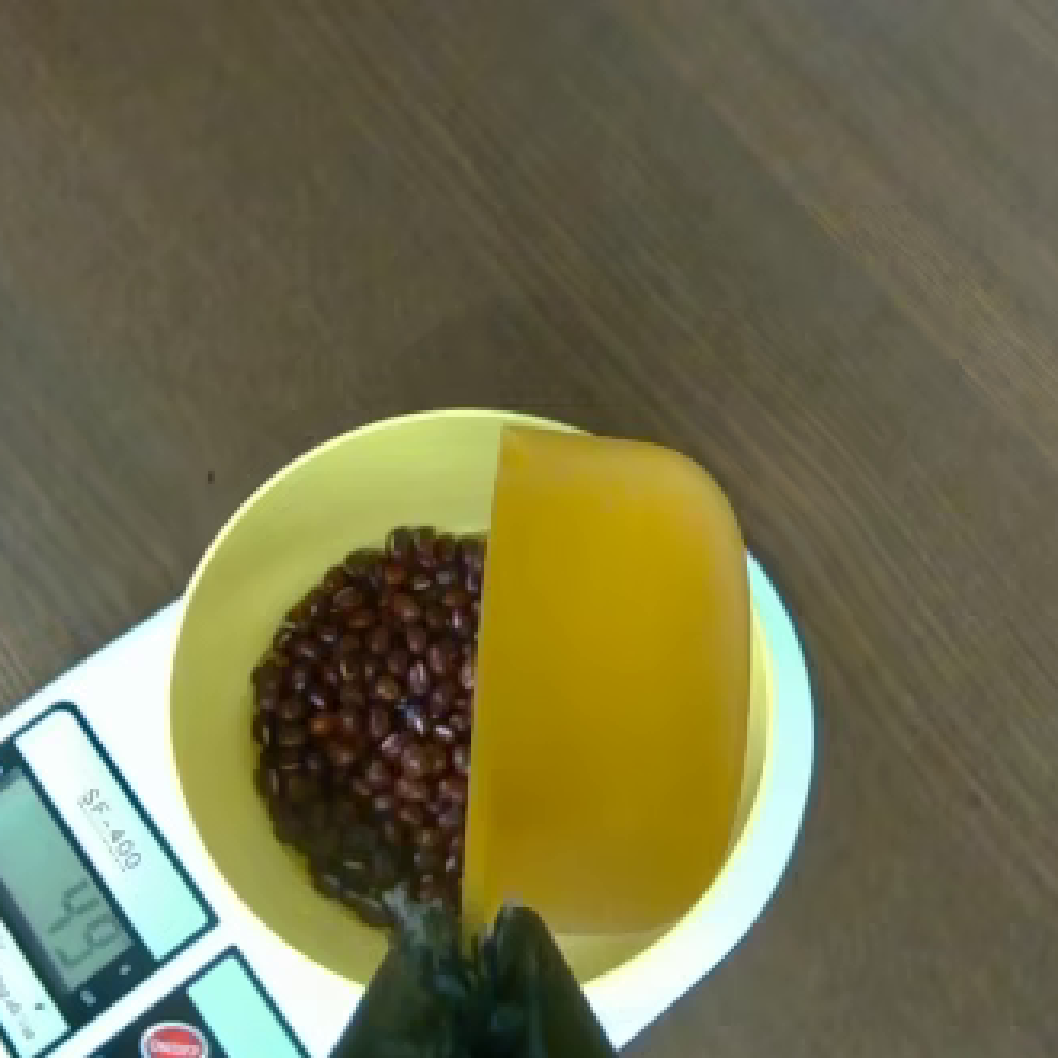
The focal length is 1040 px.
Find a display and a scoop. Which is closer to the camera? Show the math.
Display: pixel (52, 886), depth: about 24.7 cm
Scoop: pixel (613, 572), depth: about 11.4 cm
Compare the depths: 11.4 < 24.7
Closer to the camera: scoop
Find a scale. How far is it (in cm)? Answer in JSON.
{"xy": [152, 1021], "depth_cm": 23.8}
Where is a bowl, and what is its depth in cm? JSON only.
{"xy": [408, 469], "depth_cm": 23.1}
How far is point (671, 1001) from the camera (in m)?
0.25
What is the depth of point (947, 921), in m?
0.28
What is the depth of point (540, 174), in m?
0.35
